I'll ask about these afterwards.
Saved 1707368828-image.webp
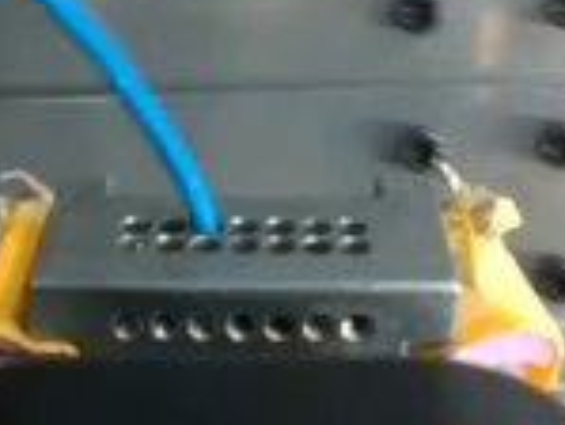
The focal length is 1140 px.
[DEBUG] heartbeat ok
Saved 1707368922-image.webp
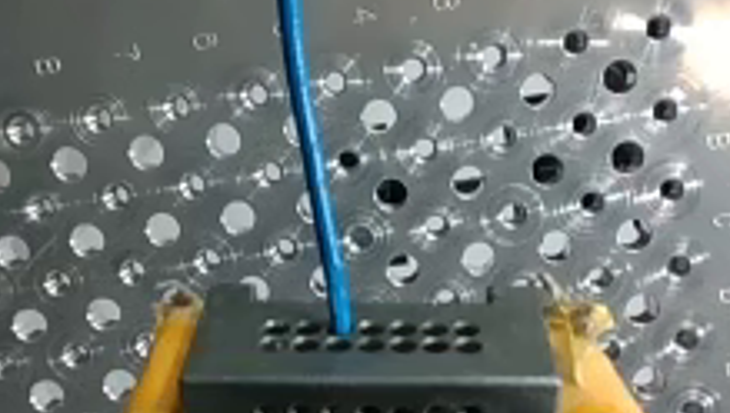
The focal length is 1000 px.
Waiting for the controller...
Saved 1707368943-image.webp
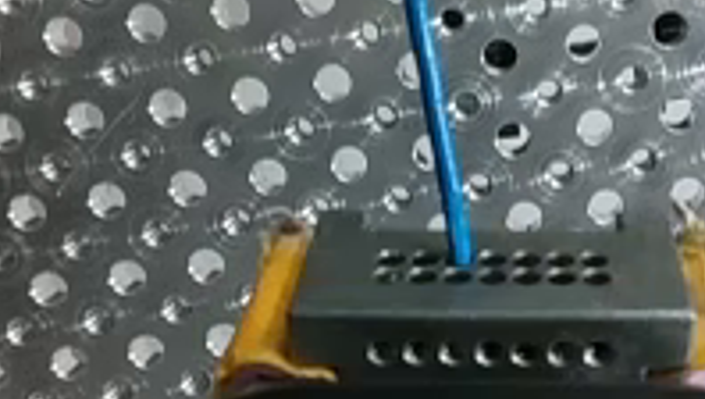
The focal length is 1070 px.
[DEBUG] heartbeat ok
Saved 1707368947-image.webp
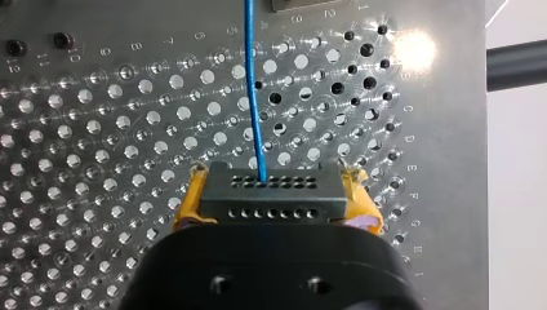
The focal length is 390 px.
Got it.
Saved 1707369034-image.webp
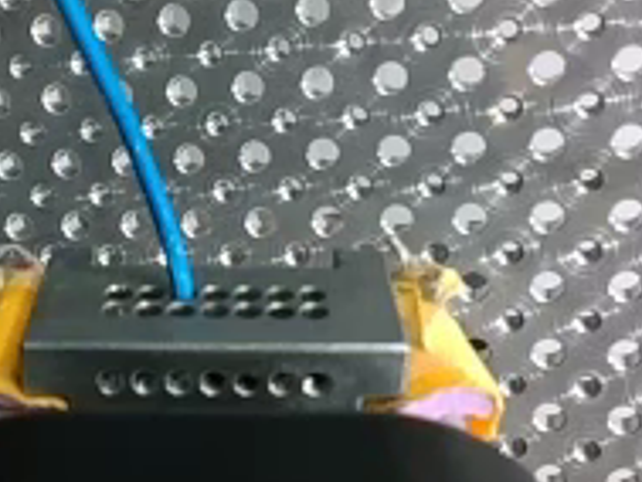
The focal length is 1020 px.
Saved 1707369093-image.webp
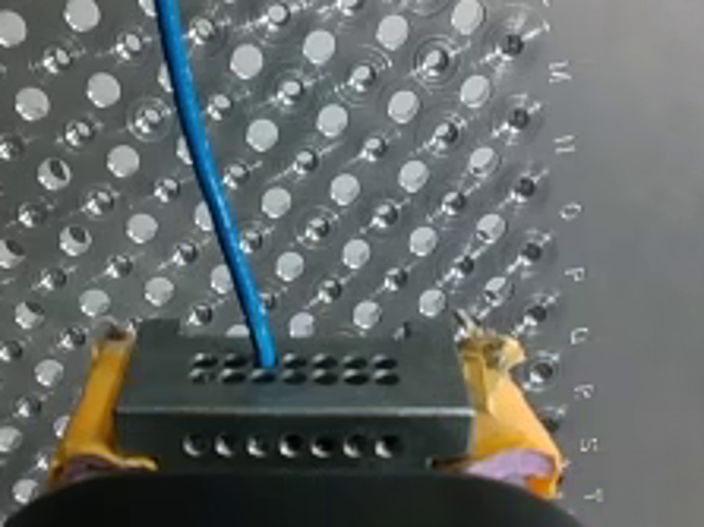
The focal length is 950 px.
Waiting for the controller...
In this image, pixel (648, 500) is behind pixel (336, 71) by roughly 0.060 meters.
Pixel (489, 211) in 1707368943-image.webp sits 0.281 meters from the camera.
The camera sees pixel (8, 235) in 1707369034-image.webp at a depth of 0.323 meters.
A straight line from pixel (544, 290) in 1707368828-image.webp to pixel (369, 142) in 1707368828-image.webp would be 0.055 meters long.
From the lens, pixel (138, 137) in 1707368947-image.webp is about 0.275 meters away.
